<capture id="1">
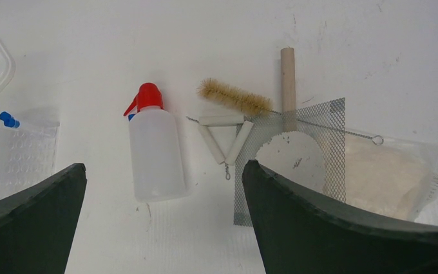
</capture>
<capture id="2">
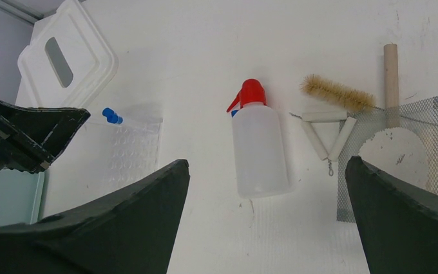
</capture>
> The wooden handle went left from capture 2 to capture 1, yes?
yes
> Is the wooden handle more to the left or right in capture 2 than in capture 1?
right
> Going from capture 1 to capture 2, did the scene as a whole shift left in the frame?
no
